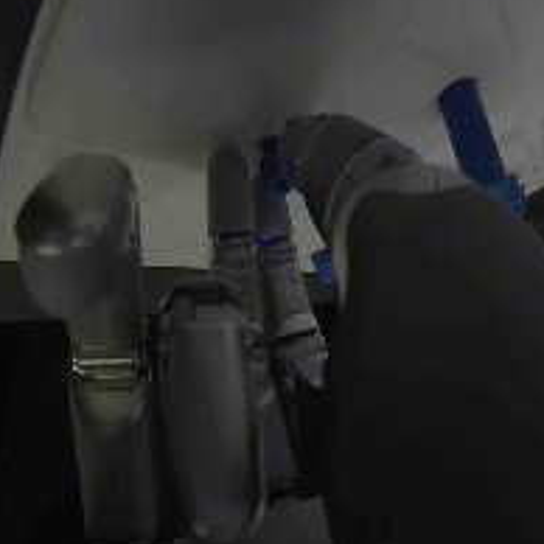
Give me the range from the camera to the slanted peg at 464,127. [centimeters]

12.1

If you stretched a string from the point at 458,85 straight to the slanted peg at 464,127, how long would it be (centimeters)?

1.4

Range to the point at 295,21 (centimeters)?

9.2

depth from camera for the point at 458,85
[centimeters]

12.3

